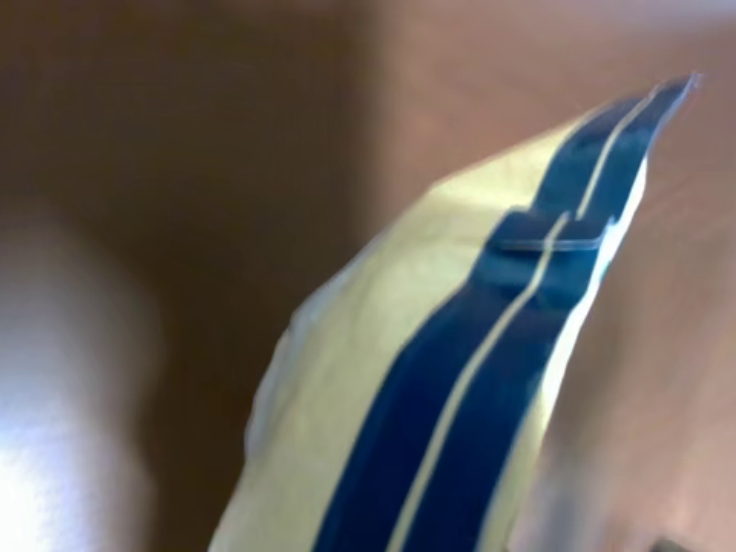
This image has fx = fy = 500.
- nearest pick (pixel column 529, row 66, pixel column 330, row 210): Pixel column 330, row 210
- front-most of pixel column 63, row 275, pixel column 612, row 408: Pixel column 63, row 275
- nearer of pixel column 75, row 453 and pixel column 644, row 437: Pixel column 75, row 453
